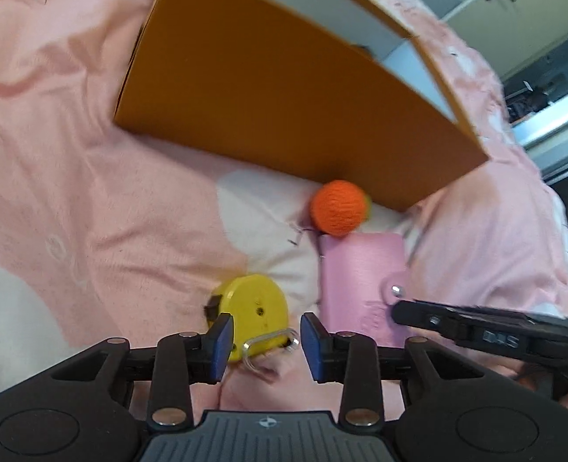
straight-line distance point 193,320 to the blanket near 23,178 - 125 mm
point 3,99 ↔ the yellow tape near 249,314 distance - 213 mm
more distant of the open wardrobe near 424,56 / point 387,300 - no open wardrobe in this image
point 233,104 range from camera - 184 mm
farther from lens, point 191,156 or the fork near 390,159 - no fork in view
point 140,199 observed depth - 180 mm
